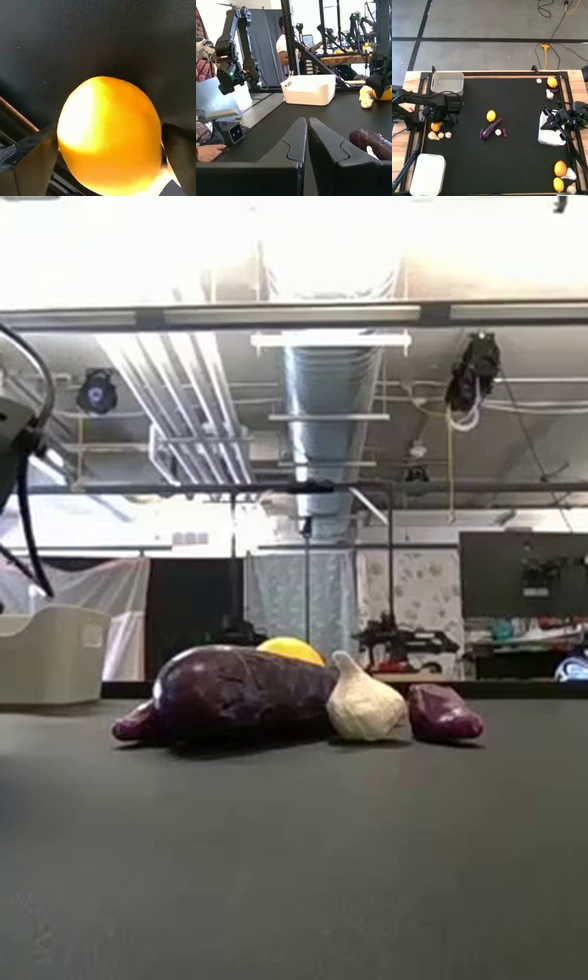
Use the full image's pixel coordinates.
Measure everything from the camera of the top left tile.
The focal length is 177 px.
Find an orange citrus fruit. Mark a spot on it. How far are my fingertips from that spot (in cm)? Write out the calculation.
Where the fingertips would meet: at (111, 130), depth ~ 11.0 cm
Orange citrus fruit: at (108, 133), depth ~ 8.6 cm
Forward = object depth - fingertip depth = 8.6 - 11.0 = -2.4 cm
Right of the fingertips ~ -0.4 cm
Down from the fingertips ~ -0.2 cm
Straight-line distance = sqrt(forward**2 + right**2 + down**2) = sqrt((-2.4)**2 + (-0.4)**2 + (-0.2)**2) = 2.4 cm
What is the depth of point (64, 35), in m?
0.105
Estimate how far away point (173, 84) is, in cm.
11.2
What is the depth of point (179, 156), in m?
0.087
